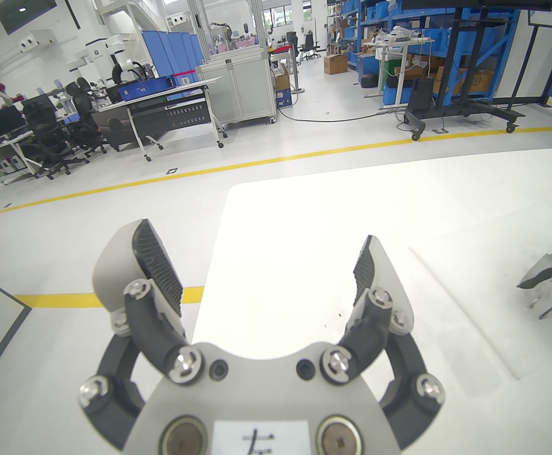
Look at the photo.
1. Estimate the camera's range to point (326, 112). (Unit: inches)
about 111.7 in
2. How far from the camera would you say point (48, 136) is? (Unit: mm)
about 2803 mm
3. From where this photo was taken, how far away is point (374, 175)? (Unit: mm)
about 469 mm
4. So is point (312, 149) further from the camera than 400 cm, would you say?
no
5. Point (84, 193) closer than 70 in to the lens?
no
